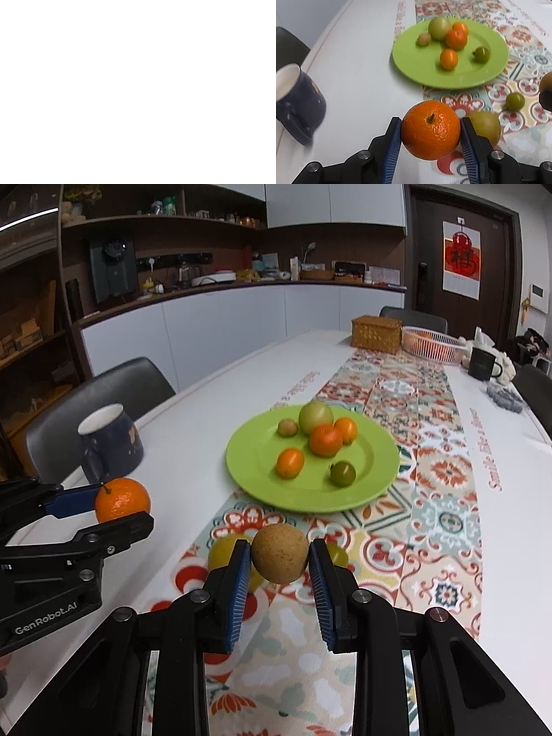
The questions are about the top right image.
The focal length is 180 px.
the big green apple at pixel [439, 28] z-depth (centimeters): 34.0
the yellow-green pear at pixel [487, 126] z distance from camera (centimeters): 18.2
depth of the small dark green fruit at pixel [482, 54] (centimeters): 29.9
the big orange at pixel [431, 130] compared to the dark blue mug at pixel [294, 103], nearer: big orange
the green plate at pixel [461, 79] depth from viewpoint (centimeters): 27.2
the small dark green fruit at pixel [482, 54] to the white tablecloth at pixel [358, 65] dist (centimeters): 24.3
